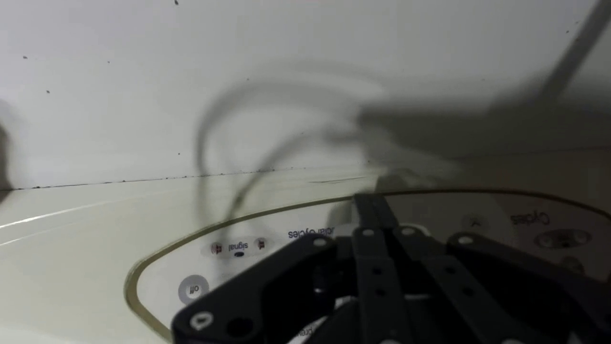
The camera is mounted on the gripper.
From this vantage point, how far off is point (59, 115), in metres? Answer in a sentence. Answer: Point (59, 115) has a depth from the camera of 0.210 metres.
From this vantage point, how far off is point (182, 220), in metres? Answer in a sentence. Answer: Point (182, 220) has a depth from the camera of 0.238 metres.
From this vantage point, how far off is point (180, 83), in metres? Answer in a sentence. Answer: Point (180, 83) has a depth from the camera of 0.208 metres.
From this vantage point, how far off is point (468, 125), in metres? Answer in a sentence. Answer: Point (468, 125) has a depth from the camera of 0.264 metres.
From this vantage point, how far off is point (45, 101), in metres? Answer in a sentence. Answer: Point (45, 101) has a depth from the camera of 0.203 metres.
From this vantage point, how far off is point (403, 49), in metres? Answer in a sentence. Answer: Point (403, 49) has a depth from the camera of 0.216 metres.
